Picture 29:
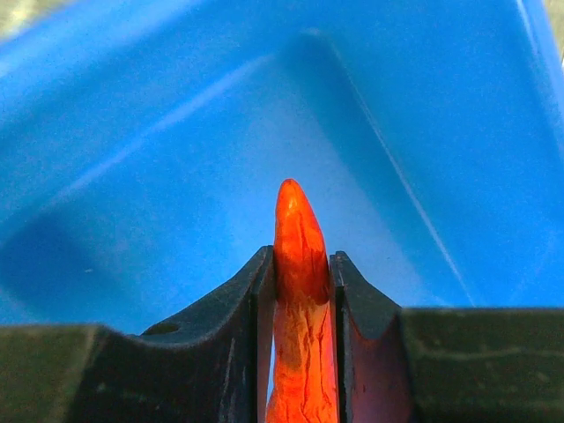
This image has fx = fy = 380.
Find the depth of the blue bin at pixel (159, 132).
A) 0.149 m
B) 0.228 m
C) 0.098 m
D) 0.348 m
B)
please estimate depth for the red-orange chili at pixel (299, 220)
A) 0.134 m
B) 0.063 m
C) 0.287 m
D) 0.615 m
A)
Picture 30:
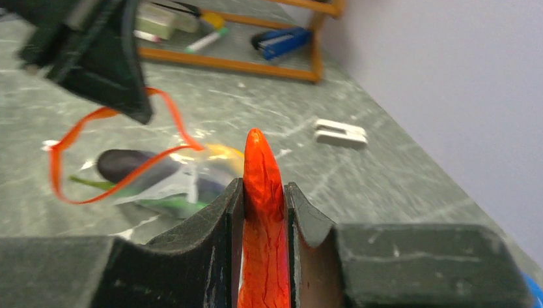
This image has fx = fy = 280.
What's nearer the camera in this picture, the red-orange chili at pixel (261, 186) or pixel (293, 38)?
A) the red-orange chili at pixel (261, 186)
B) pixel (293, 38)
A)
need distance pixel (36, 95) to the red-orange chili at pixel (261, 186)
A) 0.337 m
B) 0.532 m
B)
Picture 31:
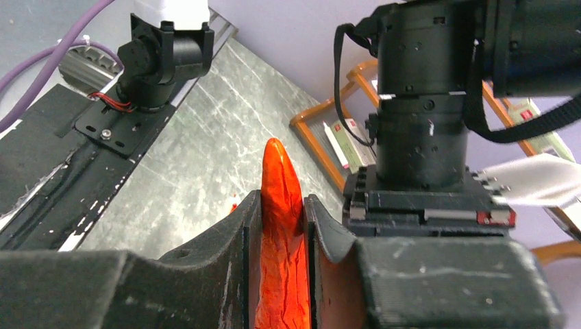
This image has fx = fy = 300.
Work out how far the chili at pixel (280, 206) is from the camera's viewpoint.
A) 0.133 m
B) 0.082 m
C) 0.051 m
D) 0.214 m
A)
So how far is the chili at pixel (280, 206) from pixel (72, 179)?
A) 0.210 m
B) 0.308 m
B)
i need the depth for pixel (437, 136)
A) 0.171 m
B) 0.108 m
A)
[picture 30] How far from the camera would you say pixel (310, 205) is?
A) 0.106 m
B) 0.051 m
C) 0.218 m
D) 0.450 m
A)
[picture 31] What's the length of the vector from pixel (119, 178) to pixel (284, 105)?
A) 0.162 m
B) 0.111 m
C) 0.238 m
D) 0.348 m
D)
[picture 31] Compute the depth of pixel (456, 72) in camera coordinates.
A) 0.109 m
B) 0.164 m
B)
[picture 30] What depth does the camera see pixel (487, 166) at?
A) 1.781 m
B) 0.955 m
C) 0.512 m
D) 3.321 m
C)
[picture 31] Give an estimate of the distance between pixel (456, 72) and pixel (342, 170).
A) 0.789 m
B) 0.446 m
B)
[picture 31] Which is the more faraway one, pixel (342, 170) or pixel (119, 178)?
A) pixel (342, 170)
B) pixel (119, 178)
A)
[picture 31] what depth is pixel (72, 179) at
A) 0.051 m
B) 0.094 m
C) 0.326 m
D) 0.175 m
C)
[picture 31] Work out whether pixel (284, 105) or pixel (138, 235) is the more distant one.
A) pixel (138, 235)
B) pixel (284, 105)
B)
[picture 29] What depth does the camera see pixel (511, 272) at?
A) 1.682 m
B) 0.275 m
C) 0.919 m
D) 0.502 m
B)
